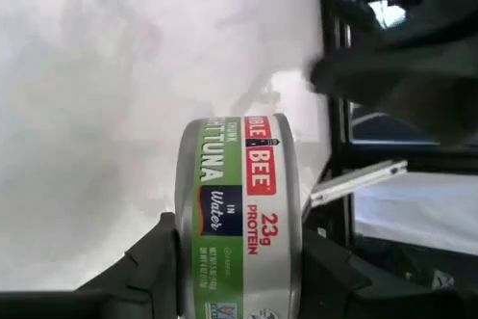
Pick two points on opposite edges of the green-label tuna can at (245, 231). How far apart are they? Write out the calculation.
Actual size ≈ 3.0 cm
Opposite edges: (180, 234), (300, 229)
Size in the image = √((300 − 180)² + (234 − 229)²) = 120 px
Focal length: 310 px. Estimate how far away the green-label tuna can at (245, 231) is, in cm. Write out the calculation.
Depth = focal length × actual size / size in the image = 310 × 3.0 / 120 = 7.8 cm
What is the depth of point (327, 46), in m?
0.43
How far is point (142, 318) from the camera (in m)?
0.05
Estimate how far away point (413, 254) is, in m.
0.59
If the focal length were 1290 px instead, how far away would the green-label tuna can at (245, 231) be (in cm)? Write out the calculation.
Depth = focal length × actual size / size in the image = 1290 × 3.0 / 120 = 32.2 cm
